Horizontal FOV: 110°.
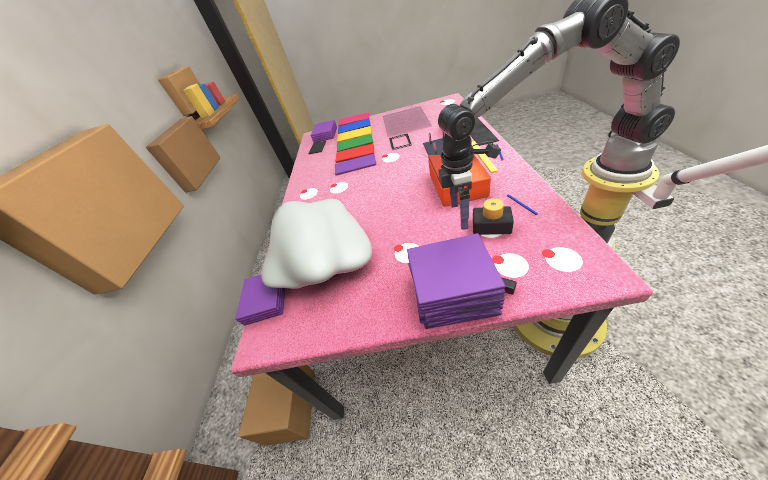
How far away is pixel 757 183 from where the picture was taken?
1.657m

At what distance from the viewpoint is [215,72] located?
2.243 m

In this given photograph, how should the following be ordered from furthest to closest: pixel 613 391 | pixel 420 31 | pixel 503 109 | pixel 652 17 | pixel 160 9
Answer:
pixel 503 109
pixel 420 31
pixel 652 17
pixel 160 9
pixel 613 391

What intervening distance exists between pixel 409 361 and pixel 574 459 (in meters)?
0.725

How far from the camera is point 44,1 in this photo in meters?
1.118

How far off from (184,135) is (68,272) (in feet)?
3.264

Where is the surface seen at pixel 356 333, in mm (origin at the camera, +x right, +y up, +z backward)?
(-76, -258, -743)

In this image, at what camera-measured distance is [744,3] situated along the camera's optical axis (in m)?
1.542

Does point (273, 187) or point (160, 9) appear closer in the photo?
point (160, 9)

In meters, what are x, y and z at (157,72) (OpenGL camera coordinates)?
(-1.370, 1.013, -1.630)

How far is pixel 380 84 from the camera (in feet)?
9.882

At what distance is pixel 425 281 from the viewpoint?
0.658m

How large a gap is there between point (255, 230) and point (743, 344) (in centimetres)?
293.2

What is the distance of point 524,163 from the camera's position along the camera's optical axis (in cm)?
112.1

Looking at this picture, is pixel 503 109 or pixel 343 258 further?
pixel 503 109

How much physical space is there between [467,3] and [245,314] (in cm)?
331.2

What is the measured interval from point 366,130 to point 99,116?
4.205ft

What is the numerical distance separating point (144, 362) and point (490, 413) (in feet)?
5.045

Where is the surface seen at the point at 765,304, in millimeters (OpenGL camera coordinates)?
(1746, -295, -1234)

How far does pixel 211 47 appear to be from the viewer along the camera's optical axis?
2.266 metres

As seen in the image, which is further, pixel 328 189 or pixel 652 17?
pixel 652 17

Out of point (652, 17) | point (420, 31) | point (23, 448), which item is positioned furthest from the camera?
point (420, 31)

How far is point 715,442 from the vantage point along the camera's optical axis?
3.178 feet
